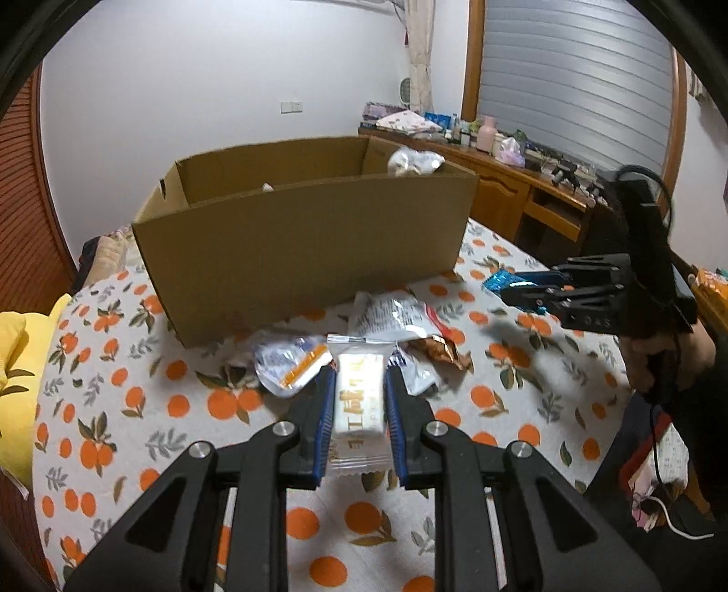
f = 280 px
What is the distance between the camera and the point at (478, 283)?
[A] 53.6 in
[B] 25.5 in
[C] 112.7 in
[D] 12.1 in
[D]
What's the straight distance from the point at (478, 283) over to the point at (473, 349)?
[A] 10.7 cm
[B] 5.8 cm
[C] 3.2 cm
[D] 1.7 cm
[A]
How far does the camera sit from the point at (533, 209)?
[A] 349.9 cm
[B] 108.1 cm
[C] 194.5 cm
[B]
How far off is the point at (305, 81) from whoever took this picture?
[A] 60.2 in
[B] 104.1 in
[A]
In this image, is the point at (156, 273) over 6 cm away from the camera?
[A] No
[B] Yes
[B]
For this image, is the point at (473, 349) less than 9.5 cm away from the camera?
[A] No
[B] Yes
[A]
